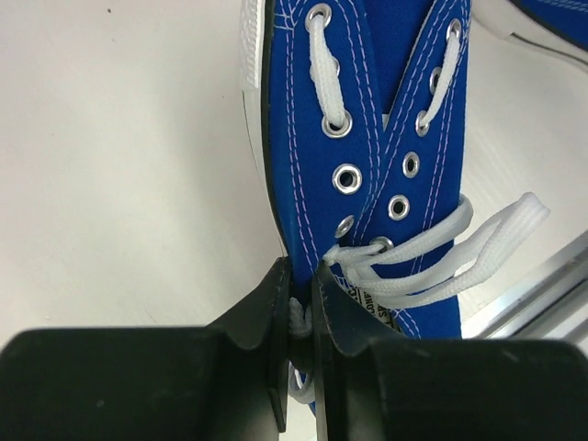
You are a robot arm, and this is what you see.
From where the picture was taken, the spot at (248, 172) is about 10.1 inches away.
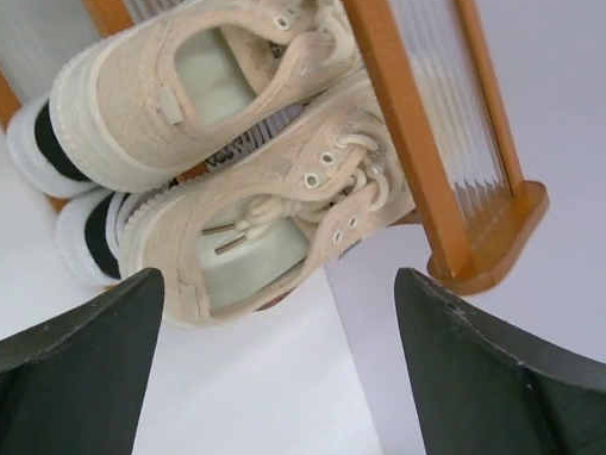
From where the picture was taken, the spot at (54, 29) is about 14.5 inches away.
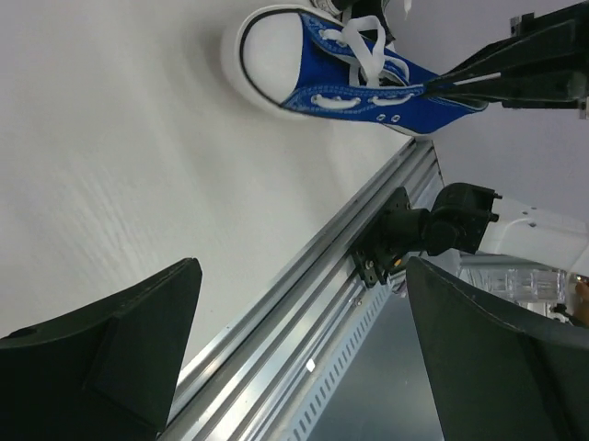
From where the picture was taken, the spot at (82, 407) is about 2.8 inches away.
